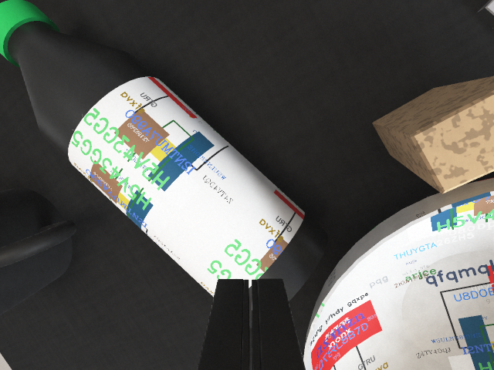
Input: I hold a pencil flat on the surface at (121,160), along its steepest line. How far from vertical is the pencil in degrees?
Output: 84
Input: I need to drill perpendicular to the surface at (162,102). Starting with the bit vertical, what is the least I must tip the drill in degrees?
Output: 69
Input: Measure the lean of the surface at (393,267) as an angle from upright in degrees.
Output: 65
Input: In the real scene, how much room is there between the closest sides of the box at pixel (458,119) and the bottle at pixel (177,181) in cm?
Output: 4.5
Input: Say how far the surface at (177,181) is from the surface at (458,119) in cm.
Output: 9.5
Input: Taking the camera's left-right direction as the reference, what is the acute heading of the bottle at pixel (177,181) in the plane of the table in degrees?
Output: 40
